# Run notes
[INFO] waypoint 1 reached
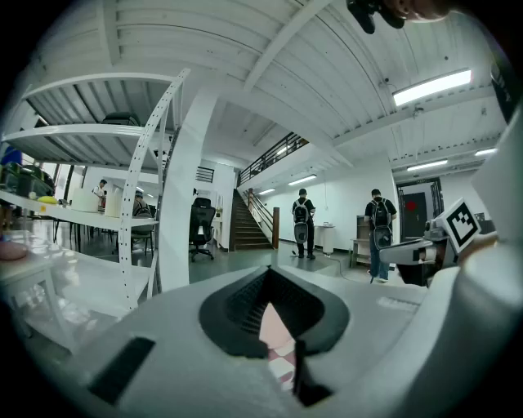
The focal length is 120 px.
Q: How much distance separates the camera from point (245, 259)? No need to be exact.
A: approximately 2.4 meters
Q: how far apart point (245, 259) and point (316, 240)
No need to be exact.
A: approximately 2.5 meters
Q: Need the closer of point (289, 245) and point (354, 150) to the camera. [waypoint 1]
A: point (354, 150)
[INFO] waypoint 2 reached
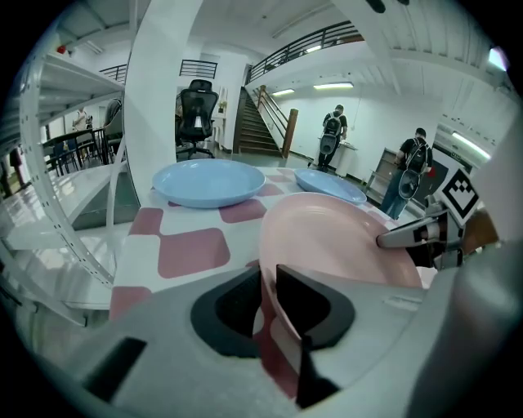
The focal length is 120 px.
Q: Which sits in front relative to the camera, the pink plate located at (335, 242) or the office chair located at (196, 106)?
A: the pink plate
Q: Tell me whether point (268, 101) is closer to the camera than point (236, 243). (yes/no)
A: no
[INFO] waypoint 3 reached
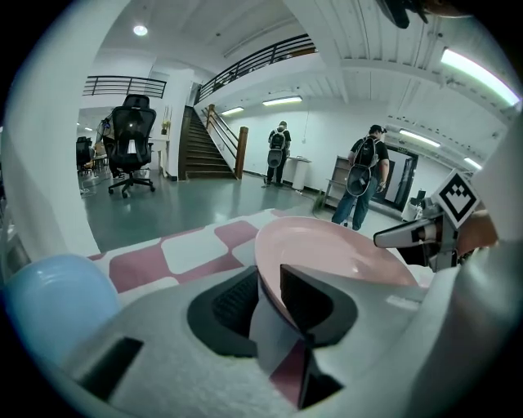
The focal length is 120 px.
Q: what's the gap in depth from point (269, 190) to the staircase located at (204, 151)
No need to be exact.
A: approximately 0.5 meters
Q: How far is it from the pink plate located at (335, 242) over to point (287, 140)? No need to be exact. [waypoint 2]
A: approximately 3.3 meters
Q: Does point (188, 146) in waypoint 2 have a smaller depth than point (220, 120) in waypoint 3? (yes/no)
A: yes
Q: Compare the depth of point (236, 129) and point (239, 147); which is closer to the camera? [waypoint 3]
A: point (239, 147)
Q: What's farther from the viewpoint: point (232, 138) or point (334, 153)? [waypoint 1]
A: point (232, 138)
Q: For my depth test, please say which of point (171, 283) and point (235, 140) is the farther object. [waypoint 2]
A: point (235, 140)
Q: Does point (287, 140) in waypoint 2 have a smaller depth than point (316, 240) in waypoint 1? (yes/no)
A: yes
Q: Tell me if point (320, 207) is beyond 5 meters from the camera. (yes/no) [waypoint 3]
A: no
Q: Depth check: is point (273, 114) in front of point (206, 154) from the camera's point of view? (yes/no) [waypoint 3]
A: no
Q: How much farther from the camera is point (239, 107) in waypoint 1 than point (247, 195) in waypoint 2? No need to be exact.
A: 4.1 meters
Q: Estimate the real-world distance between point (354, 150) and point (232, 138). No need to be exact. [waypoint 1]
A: approximately 6.4 meters
